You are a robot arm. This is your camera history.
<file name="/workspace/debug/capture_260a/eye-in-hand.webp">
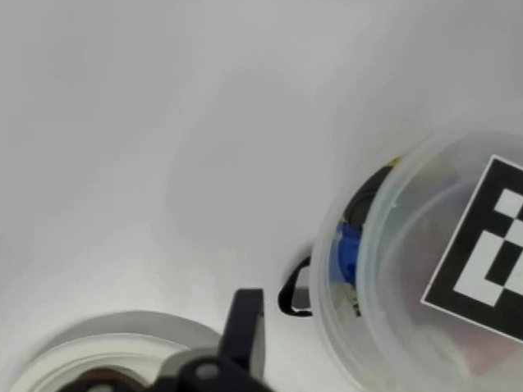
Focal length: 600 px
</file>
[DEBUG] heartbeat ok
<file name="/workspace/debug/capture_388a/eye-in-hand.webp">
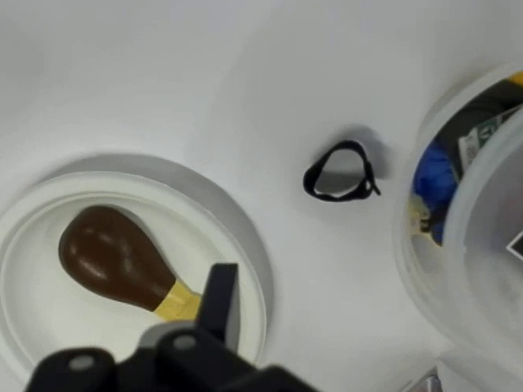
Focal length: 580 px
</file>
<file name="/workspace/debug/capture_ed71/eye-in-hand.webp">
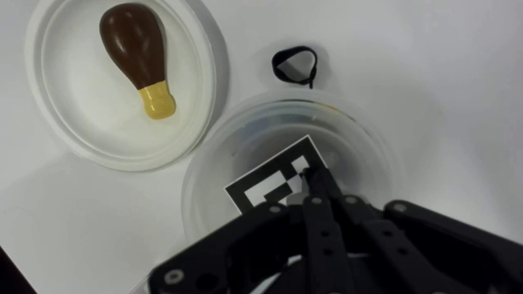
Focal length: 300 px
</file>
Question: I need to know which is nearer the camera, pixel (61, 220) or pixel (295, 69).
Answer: Pixel (295, 69).

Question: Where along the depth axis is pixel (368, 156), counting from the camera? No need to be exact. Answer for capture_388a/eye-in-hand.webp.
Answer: I'd estimate 0.27 metres.

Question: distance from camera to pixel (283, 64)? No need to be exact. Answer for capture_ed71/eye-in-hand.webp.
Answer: Roughly 0.22 metres from the viewpoint.

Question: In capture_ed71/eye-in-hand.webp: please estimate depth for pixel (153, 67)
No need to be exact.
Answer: It's roughly 0.23 metres from the lens.

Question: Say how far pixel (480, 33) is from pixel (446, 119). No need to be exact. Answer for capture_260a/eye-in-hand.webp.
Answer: The distance is about 0.04 metres.

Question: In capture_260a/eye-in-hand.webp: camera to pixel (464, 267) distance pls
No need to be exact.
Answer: Maybe 0.21 metres.

